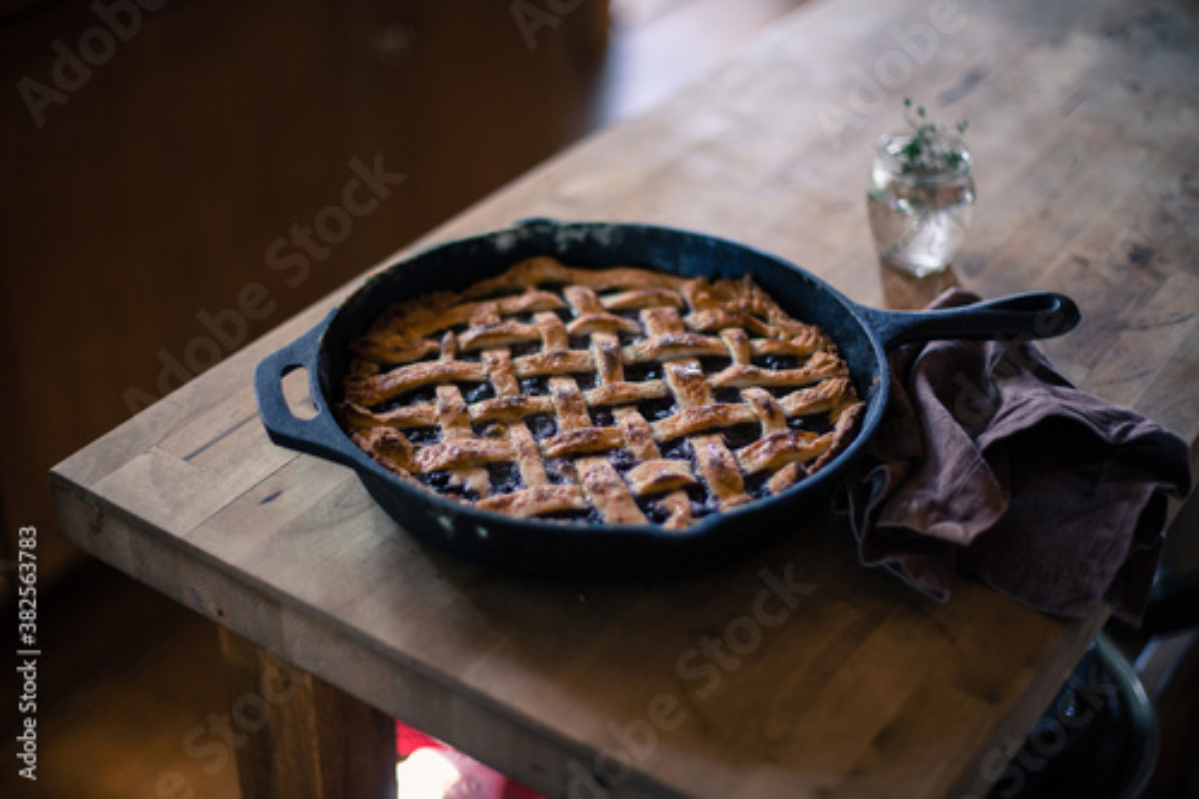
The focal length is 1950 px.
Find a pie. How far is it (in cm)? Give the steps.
Position in the image: (600, 397)
Edge pixels: (341, 387), (859, 401)
Span in pixels = sqrt((859 - 341)**2 + (401 - 387)**2) = 518 px
Actual span ~ 27.6 cm
Distance = focal length * actual span / span in pixels = 1950 * 27.6 / 518 = 103.9 cm
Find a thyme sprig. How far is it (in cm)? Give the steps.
Position in the image: (929, 145)
Edge pixels: (905, 99), (950, 171)
Span in pixels = sqrt((950 - 905)**2 + (171 - 99)**2) = 85 px
Actual span ~ 5.2 cm
Distance = focal length * actual span / span in pixels = 1950 * 5.2 / 85 = 119.3 cm
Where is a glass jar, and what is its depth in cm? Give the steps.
Position in the image: (919, 202)
Edge pixels: (914, 274), (929, 137)
Span in pixels = sqrt((929 - 914)**2 + (274 - 137)**2) = 138 px
Actual span ~ 8.4 cm
Distance = focal length * actual span / span in pixels = 1950 * 8.4 / 138 = 118.7 cm
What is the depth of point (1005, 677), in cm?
94.1
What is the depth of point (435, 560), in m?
0.987
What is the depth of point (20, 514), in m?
1.422
